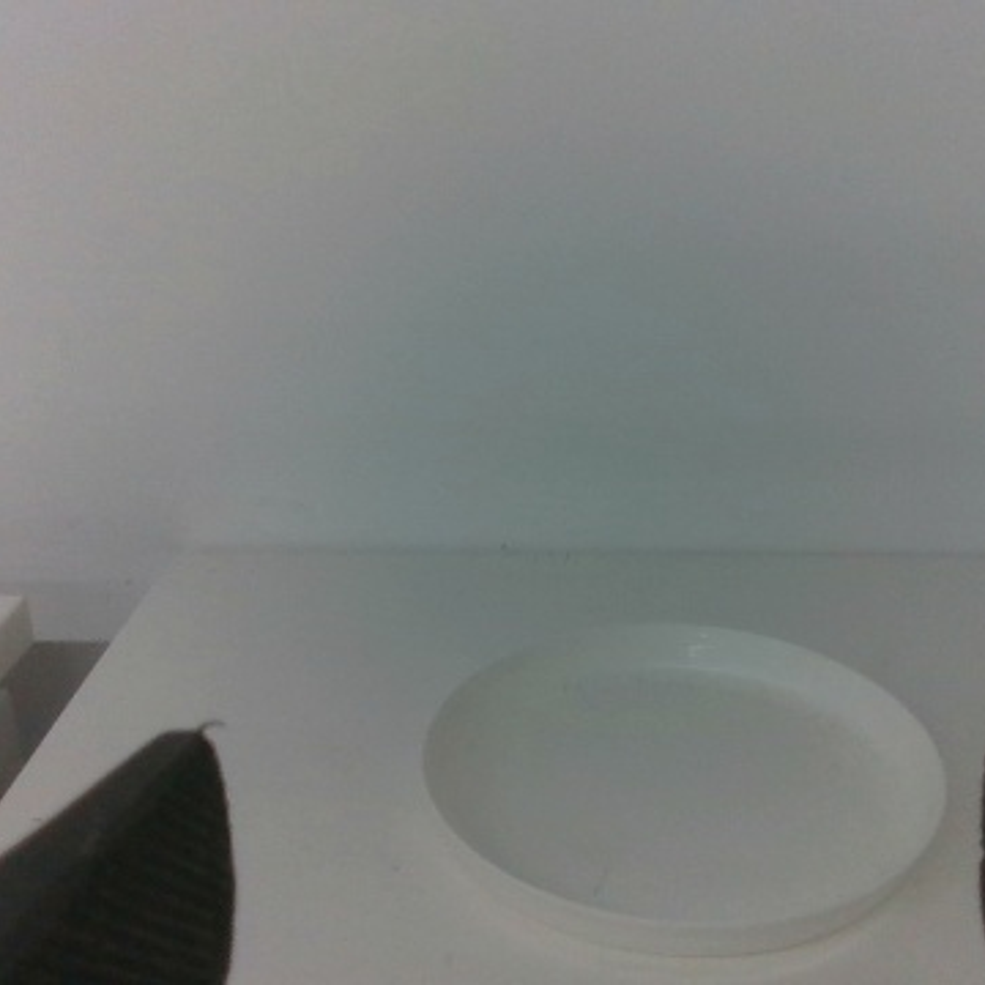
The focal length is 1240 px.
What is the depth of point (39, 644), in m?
0.62
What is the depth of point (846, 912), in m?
0.39
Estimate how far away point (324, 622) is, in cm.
58.9
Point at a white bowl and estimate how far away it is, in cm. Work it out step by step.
Location: (688, 783)
Opposite edges: (426, 772), (942, 807)
Size in the image = sqrt((942 - 426)**2 + (807 - 772)**2) = 517 px
Actual size ~ 18.1 cm
Distance from the camera = focal length * actual size / size in the image = 1240 * 18.1 / 517 = 43.4 cm
